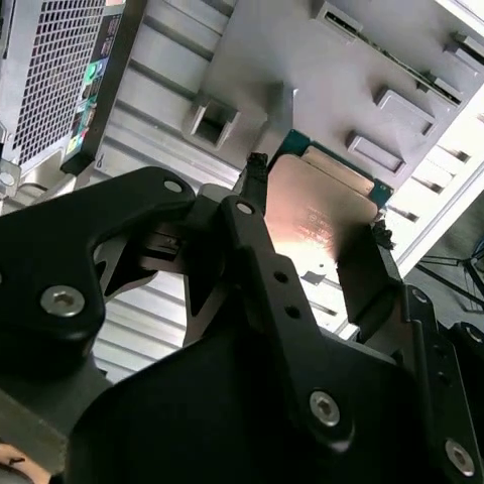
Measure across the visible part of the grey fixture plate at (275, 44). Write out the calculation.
Physical size ≈ 22.5 cm
Edges: (209, 68), (468, 100)
Size in the image = √((468 − 209)² + (100 − 68)²) = 261 px
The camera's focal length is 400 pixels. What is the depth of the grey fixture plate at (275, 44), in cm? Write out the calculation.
Distance from the camera = focal length × physical size ÷ size in the image = 400 × 22.5 ÷ 261 = 34.5 cm
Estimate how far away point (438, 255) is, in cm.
150.4
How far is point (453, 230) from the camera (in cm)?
144.6
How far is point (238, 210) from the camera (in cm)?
10.5
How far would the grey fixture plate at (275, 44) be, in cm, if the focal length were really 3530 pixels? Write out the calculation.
Distance from the camera = focal length × physical size ÷ size in the image = 3530 × 22.5 ÷ 261 = 304.3 cm
